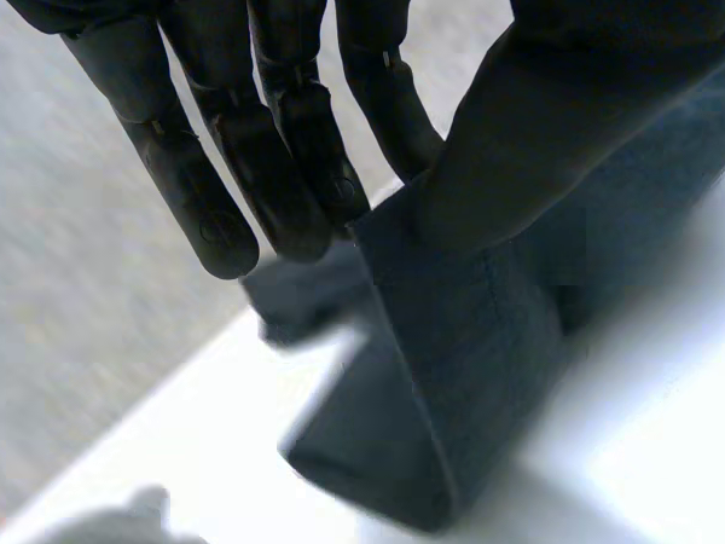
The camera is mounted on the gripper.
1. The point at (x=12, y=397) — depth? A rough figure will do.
That's 53 centimetres.
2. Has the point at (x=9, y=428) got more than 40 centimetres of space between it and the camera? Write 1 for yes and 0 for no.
1
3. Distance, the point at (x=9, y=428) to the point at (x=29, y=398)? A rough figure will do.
That's roughly 4 centimetres.
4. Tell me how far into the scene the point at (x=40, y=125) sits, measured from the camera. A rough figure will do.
52 centimetres.
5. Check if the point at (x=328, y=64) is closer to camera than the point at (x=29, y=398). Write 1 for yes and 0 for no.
0
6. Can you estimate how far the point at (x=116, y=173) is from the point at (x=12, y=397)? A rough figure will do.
Approximately 28 centimetres.
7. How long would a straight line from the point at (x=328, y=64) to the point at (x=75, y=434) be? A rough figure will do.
~58 centimetres
